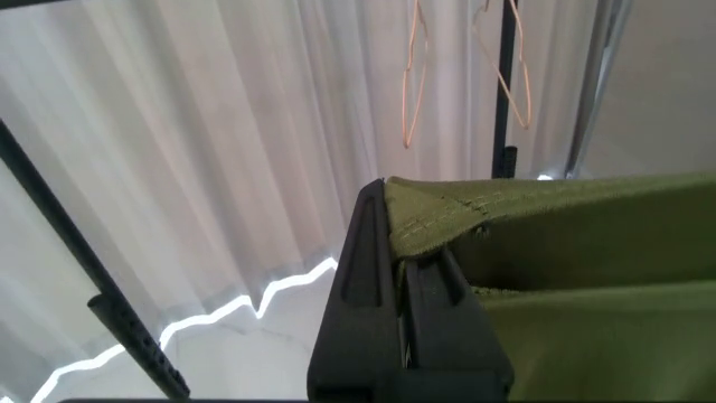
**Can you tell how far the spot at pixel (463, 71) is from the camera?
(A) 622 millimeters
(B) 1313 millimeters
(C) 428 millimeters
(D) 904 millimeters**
(B) 1313 millimeters

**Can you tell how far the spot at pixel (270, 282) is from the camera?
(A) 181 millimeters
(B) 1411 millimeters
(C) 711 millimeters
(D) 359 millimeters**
(B) 1411 millimeters

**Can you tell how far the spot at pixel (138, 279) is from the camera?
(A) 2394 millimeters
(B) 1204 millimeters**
(B) 1204 millimeters

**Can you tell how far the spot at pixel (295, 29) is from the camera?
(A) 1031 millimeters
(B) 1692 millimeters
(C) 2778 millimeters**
(A) 1031 millimeters

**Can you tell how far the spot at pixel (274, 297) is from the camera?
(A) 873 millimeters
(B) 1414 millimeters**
(B) 1414 millimeters

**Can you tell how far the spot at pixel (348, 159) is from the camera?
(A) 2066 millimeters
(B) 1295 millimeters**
(B) 1295 millimeters

